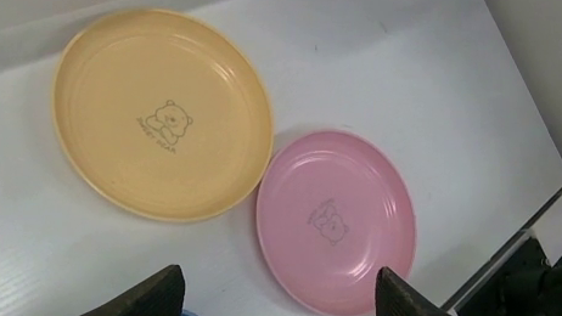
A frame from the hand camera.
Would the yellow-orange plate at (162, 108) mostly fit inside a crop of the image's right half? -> no
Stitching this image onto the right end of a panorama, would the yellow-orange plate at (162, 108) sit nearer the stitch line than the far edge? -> yes
